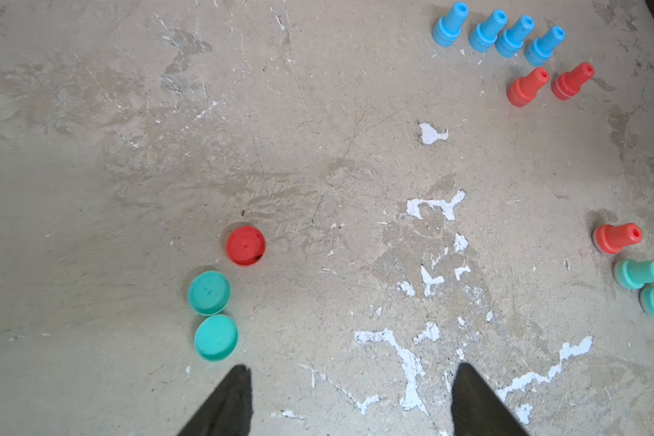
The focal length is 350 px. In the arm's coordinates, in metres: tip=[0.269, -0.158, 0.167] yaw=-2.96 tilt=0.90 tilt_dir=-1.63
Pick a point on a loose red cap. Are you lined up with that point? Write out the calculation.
Loose red cap: pixel (244, 245)
Going straight down, the gripper lands at: (288, 360)
Gap right in the picture: about -0.036 m
Gap up in the picture: about 0.070 m
Picture right, in the arm's axes = (cos(yaw), sin(yaw)) = (cos(-2.96), sin(-2.96)) = (-0.984, -0.181)
Picture up, in the arm's axes = (-sin(yaw), cos(yaw)) = (0.181, -0.984)
Move = gap right * picture right + gap up * picture up = -0.036 * (-0.984, -0.181) + 0.070 * (0.181, -0.984) = (0.048, -0.062) m
Goal = tip + move = (0.269, -0.158) + (0.048, -0.062) = (0.317, -0.220) m
Distance to move = sqrt(0.048^2 + (-0.062)^2) = 0.078 m
Lined up (within 0.02 m)? 0.078 >= 0.02, so no
